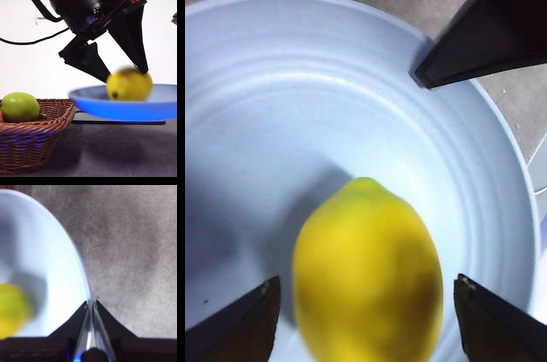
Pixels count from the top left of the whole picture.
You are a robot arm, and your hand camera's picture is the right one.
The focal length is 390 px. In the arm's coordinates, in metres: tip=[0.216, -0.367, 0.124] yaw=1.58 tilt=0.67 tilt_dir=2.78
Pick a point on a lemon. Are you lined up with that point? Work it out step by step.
Lemon: pixel (366, 281)
Where the gripper would land if lowered straight down: (367, 288)
Error right in the image ≈ -0.001 m
Error up in the image ≈ 0.002 m
Image right, in the arm's axes = (cos(yaw), sin(yaw)) = (cos(1.58), sin(1.58)) = (-0.009, 1.000)
Image up, in the arm's axes = (-sin(yaw), cos(yaw)) = (-1.000, -0.009)
Move = error right · image right + error up · image up = -0.001 · (-0.009, 1.000) + 0.002 · (-1.000, -0.009) = (-0.002, -0.001) m
New position = tip + move = (0.216, -0.367) + (-0.002, -0.001) = (0.214, -0.368) m
Distance to move = √((-0.002)² + (-0.001)²) = 0.002 m
Lined up (within 0.02 m)? 0.002 < 0.02, so yes
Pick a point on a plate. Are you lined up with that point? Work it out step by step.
Plate: pixel (189, 173)
Where the gripper would land if lowered straight down: (367, 288)
Error right in the image ≈ -0.070 m
Error up in the image ≈ 0.057 m
Image right, in the arm's axes = (cos(yaw), sin(yaw)) = (cos(1.58), sin(1.58)) = (-0.009, 1.000)
Image up, in the arm's axes = (-sin(yaw), cos(yaw)) = (-1.000, -0.009)
Move = error right · image right + error up · image up = -0.070 · (-0.009, 1.000) + 0.057 · (-1.000, -0.009) = (-0.056, -0.071) m
New position = tip + move = (0.216, -0.367) + (-0.056, -0.071) = (0.160, -0.438) m
Distance to move = √((-0.056)² + (-0.071)²) = 0.090 m
Lined up (within 0.02 m)? 0.090 ≥ 0.02, so no
